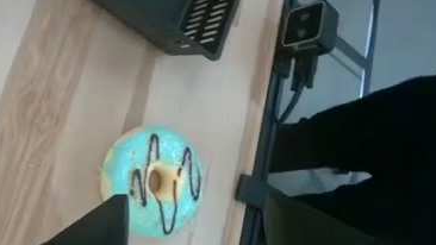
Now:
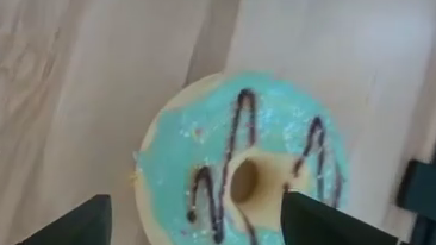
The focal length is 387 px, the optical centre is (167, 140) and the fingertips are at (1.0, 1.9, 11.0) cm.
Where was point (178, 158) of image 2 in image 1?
[124, 165]
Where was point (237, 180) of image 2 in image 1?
[151, 177]
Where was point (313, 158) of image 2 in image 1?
[186, 166]
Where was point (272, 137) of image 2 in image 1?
[166, 156]
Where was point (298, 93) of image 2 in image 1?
[179, 135]
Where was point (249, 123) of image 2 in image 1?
[156, 149]
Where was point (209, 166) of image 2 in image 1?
[139, 168]
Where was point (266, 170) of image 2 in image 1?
[164, 172]
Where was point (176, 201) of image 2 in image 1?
[124, 185]
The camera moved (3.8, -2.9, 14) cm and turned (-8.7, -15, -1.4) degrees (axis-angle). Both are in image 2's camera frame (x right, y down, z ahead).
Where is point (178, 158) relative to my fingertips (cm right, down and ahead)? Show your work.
Same point in image 1: (124, 165)
Lens distortion: small
Corrected for the turn = (124, 165) rotated by (8.7, 15, 1.4) degrees = (226, 106)
Disparity in y = 106 − 158 = -52 px
Pixels from centre = 106 − 140 = -34 px
Depth = (focal length × move down − pixels from centre × move ahead) / disparity = (387 × (-2.9) − (-34) × 14) / (-52) = (-1122.3 − (-476)) / (-52) = -646.3 / (-52) = 12.4 cm
Right of the camera = (x − centre x) × depth / focal length = (178 − 167) × 12.4 / 387 = 0.4 cm
Down from the camera = (y − centre y) × depth / focal length = (158 − 140) × 12.4 / 387 = 0.6 cm
Offset = (right, down, depth) − fingertips = (0.4, 0.6, 12.4) − (1.0, 1.9, 11.0) = (-0.6, -1.3, 1.4) cm
Would the fingertips close on that exact spot? no
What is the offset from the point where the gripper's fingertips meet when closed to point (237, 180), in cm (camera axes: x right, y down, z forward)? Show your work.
Same point in image 1: (151, 177)
Lens distortion: small
Corrected for the turn = (151, 177) rotated by (8.7, 15, 1.4) degrees = (254, 119)
Disparity in y = 119 − 180 = -61 px
Pixels from centre = 119 − 140 = -21 px
Depth = (focal length × move down − pixels from centre × move ahead) / disparity = (387 × (-2.9) − (-21) × 14) / (-61) = (-1122.3 − (-294)) / (-61) = -828.3 / (-61) = 13.6 cm
Right of the camera = (x − centre x) × depth / focal length = (237 − 167) × 13.6 / 387 = 2.5 cm
Down from the camera = (y − centre y) × depth / focal length = (180 − 140) × 13.6 / 387 = 1.4 cm
Offset = (right, down, depth) − fingertips = (2.5, 1.4, 13.6) − (1.0, 1.9, 11.0) = (1.5, -0.5, 2.6) cm
Would the fingertips close on that exact spot? no
